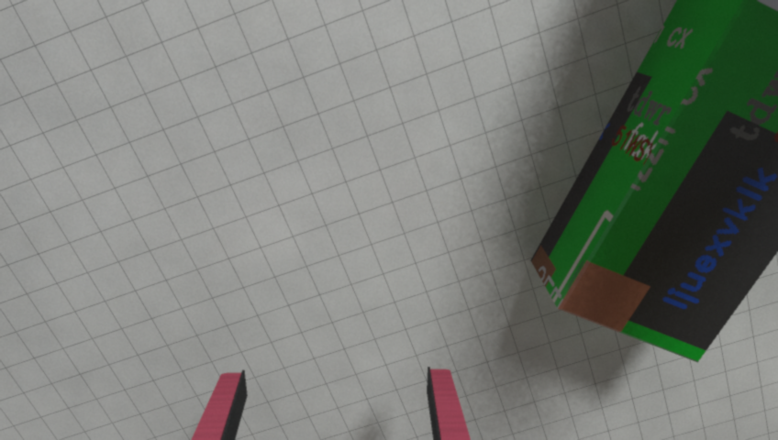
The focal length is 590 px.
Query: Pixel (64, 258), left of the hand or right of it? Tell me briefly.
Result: For pixel (64, 258), it's left.
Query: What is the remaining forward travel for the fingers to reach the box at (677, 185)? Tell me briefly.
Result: Estimated 1.0 cm.
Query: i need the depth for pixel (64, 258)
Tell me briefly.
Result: The camera is 20.1 cm from pixel (64, 258).
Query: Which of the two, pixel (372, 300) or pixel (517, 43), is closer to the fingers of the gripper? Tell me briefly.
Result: Closer one's pixel (372, 300).
